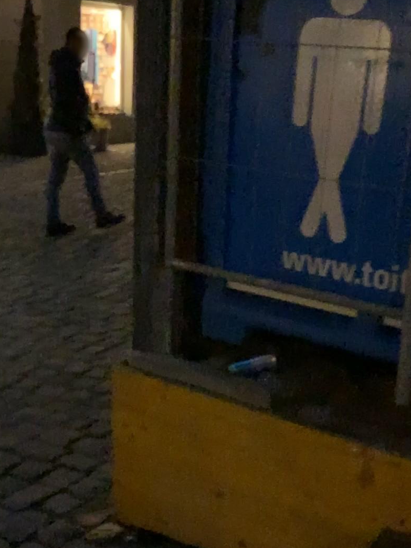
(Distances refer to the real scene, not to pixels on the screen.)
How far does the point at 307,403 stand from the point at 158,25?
41.9 inches

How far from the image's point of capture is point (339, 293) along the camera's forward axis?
215 centimetres

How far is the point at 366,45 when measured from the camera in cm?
199

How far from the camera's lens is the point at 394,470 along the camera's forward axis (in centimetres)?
195

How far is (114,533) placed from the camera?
8.16 feet

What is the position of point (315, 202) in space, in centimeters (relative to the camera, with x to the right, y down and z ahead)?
(28, -18, 215)

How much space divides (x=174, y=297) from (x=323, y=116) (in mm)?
743

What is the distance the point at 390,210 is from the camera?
2.03m

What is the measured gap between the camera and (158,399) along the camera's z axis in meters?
2.36

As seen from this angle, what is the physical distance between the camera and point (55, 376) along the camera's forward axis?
3877 mm

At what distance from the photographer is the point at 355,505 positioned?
203cm

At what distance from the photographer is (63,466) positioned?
117 inches

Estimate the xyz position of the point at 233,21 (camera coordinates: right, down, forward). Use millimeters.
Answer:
(71, -644, 2199)

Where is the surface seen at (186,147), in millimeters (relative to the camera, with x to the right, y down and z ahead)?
(-56, -363, 2459)
